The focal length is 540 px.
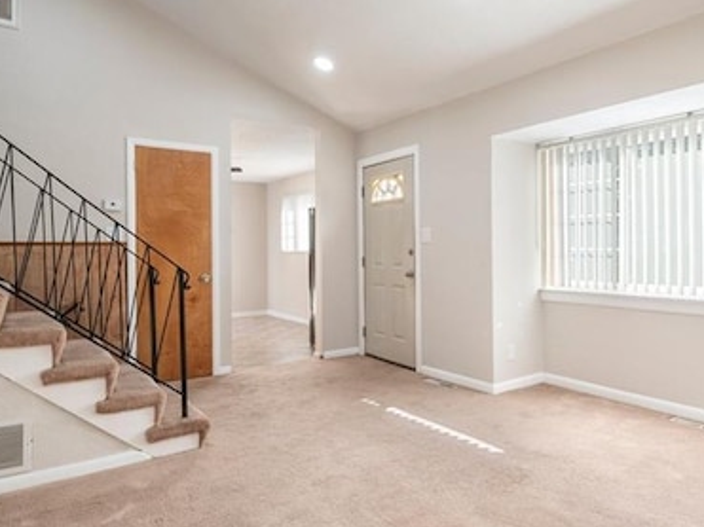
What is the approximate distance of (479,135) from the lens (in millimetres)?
4457

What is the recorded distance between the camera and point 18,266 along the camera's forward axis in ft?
14.6

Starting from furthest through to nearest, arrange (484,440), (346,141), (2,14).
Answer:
(346,141) → (2,14) → (484,440)

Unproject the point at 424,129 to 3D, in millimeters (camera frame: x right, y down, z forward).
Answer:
(709, -1282, 5068)

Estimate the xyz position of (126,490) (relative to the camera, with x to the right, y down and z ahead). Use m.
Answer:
(-1.11, 1.13, 2.88)

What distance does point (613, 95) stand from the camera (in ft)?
10.9

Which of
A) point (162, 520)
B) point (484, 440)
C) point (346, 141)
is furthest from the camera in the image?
point (346, 141)

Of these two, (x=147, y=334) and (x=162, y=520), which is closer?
(x=162, y=520)

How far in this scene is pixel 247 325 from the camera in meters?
8.79

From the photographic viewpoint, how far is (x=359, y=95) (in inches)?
202

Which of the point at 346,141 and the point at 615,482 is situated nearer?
the point at 615,482

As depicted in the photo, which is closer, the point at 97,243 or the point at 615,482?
the point at 615,482

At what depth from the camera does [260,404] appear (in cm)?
429

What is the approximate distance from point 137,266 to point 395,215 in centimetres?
241

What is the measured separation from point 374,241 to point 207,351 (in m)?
2.00

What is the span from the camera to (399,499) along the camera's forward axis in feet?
8.59

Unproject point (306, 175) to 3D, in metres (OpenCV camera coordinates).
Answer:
(-0.69, -1.44, 8.82)

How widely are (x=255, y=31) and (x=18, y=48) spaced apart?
1787 mm

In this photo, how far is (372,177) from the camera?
19.2 ft

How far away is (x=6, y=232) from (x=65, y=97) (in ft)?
3.80

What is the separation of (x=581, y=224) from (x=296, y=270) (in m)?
5.53

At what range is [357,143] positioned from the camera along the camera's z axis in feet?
19.9

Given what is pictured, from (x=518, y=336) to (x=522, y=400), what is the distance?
60 centimetres
